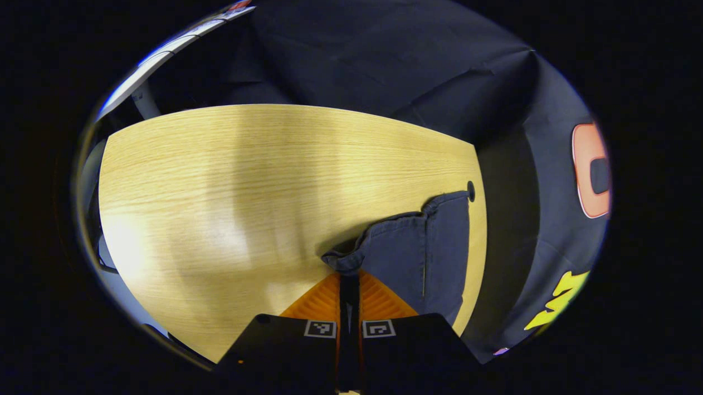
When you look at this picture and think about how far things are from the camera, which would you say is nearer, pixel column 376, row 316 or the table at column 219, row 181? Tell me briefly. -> The closer one is pixel column 376, row 316.
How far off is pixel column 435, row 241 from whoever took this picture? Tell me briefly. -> The camera is 0.246 m from pixel column 435, row 241.
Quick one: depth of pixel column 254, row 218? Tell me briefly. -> 0.134 m or so.
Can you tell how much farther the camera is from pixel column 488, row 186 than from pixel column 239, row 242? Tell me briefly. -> Estimated 0.314 m.
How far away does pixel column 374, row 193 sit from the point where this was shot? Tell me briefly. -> Looks like 0.203 m.
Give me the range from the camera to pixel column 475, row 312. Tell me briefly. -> Approximately 0.425 m.
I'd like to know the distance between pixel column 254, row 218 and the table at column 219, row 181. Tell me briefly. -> Estimated: 0.048 m.
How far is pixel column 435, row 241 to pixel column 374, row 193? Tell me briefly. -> About 0.140 m, straight-line.
